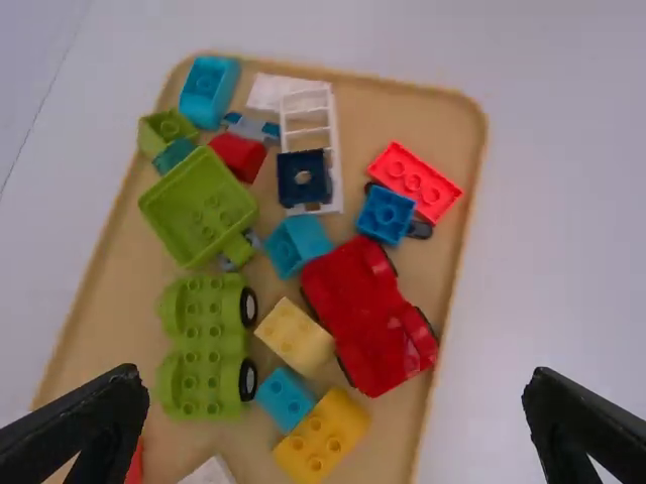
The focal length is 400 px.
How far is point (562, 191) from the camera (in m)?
0.279
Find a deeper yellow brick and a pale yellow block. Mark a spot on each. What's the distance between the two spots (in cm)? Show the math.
Deeper yellow brick: pixel (322, 439), depth ≈ 24.1 cm
Pale yellow block: pixel (295, 337), depth ≈ 25.4 cm
Difference in the image plane ≈ 6.3 cm
Depth difference = 25.4 - 24.1 = 1.3 cm
Total distance = √(difference in the image plane² + depth difference²) = √(6.3² + 1.3²) = 6.4 cm
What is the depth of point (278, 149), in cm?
30.5
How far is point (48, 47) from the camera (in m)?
0.358
